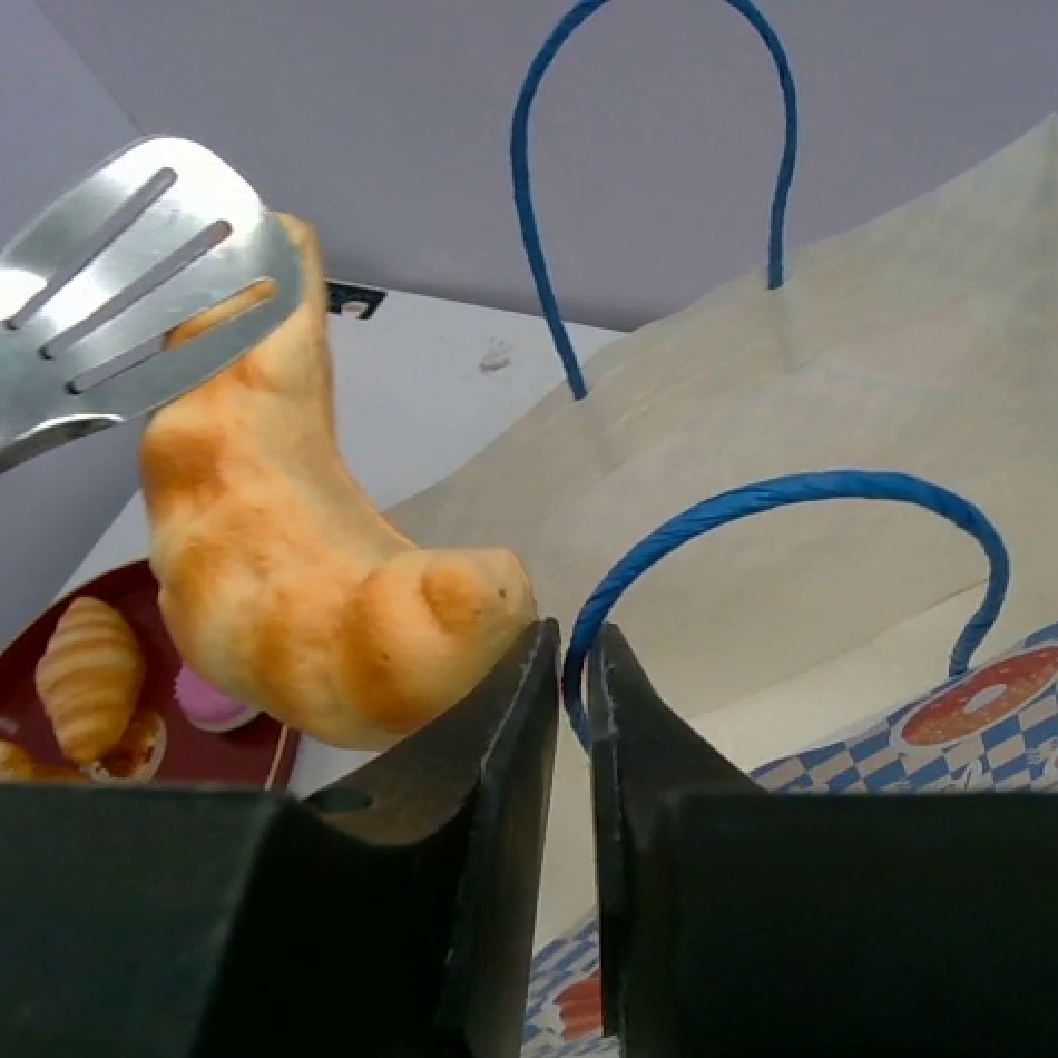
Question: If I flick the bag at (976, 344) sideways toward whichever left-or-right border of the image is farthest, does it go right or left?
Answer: Left

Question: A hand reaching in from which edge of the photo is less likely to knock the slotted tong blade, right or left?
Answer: Right

